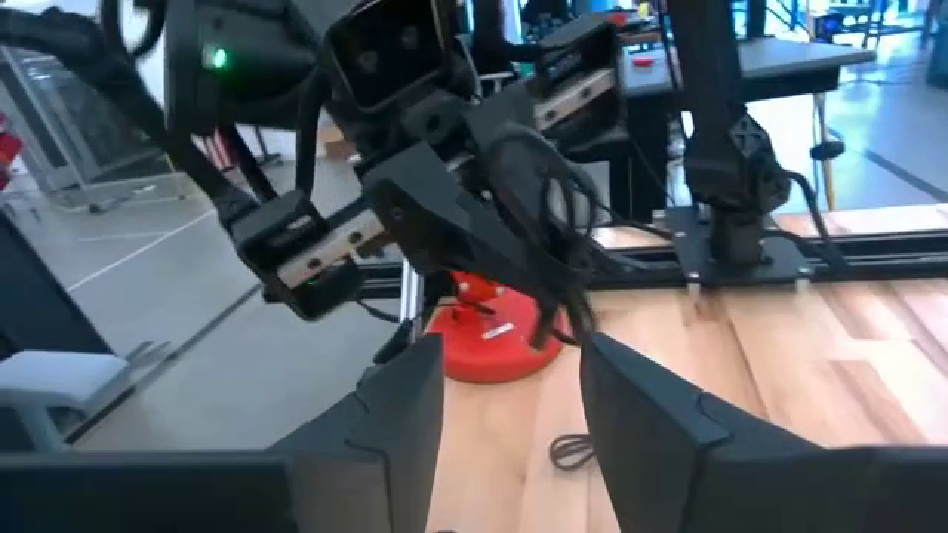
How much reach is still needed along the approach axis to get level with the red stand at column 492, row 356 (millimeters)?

around 316 millimeters

